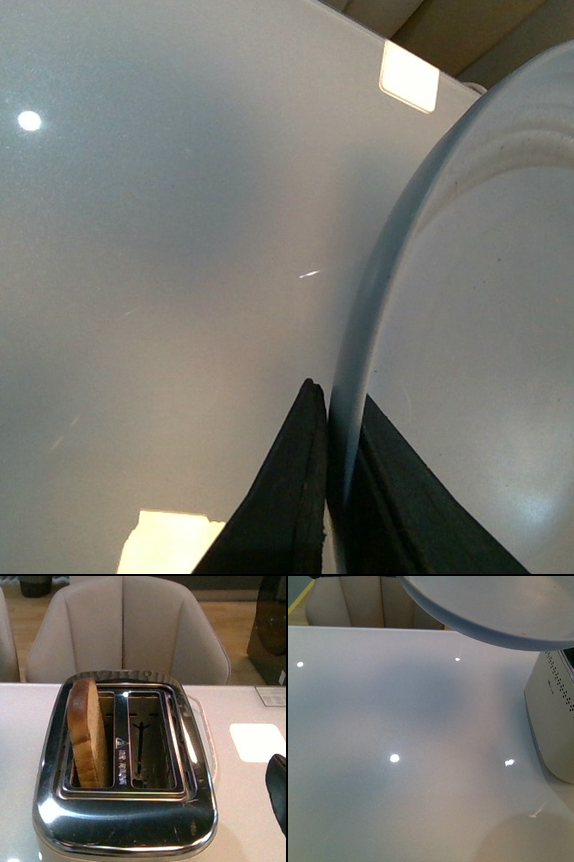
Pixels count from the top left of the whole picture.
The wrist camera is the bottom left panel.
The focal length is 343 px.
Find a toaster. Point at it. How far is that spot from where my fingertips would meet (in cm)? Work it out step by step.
Where the fingertips would meet: at (123, 764), depth ≈ 10.0 cm
Toaster: at (123, 803), depth ≈ 27.8 cm
Forward = object depth − fingertip depth = 27.8 − 10.0 = 17.8 cm
Right of the fingertips ≈ 1.4 cm
Down from the fingertips ≈ 7.2 cm
Straight-line distance = √(forward² + right² + down²) = √(17.8² + 1.4² + 7.2²) = 19.3 cm
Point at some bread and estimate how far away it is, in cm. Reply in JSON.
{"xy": [84, 734], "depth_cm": 31.0}
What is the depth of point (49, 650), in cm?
85.2
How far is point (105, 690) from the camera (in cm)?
41.8
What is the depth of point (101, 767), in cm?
34.5
